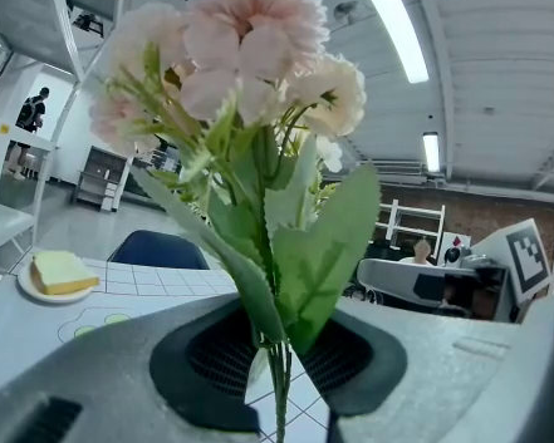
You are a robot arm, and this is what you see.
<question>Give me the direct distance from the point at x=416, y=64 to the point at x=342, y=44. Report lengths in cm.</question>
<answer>~83.3 cm.</answer>
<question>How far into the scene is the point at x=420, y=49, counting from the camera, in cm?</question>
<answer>~92.6 cm.</answer>
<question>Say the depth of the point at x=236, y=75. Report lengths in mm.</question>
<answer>~65 mm.</answer>
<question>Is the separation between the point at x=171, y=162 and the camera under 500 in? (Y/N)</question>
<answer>Y.</answer>
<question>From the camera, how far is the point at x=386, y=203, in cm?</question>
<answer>~416.4 cm.</answer>
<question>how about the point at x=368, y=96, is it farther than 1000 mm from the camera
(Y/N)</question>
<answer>Y.</answer>
